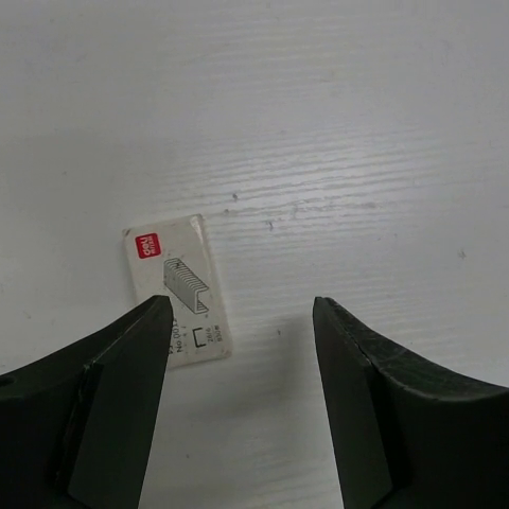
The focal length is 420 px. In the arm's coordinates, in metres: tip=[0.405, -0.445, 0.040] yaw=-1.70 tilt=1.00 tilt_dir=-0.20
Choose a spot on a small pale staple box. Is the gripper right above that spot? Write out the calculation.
Small pale staple box: pixel (177, 287)
Where the gripper would land: (236, 305)
Gap right in the image ≈ -0.022 m
Gap up in the image ≈ 0.006 m
Image right, in the arm's axes = (cos(yaw), sin(yaw)) = (cos(-1.70), sin(-1.70)) = (-0.129, -0.992)
Image up, in the arm's axes = (-sin(yaw), cos(yaw)) = (0.992, -0.129)
Move = gap right * image right + gap up * image up = -0.022 * (-0.129, -0.992) + 0.006 * (0.992, -0.129) = (0.009, 0.021) m
New position = tip + move = (0.405, -0.445) + (0.009, 0.021) = (0.414, -0.424) m
Distance to move = sqrt(0.009^2 + 0.021^2) = 0.023 m
Lined up (within 0.02 m)? 0.023 >= 0.02, so no
